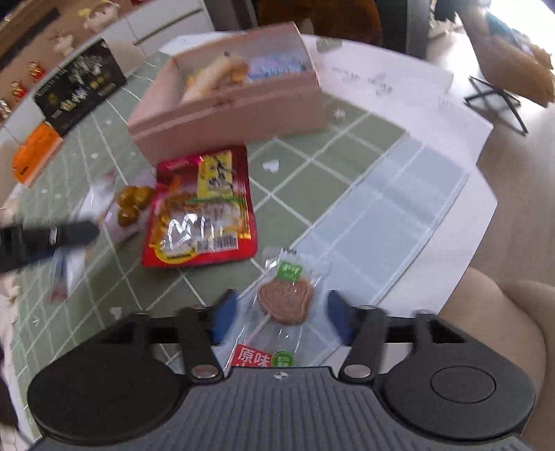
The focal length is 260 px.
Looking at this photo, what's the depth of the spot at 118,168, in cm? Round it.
30 cm
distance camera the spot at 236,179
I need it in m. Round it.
0.22 m
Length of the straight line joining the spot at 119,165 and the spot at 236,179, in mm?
206 mm
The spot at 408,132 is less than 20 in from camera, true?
yes
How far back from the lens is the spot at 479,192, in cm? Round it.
18 cm
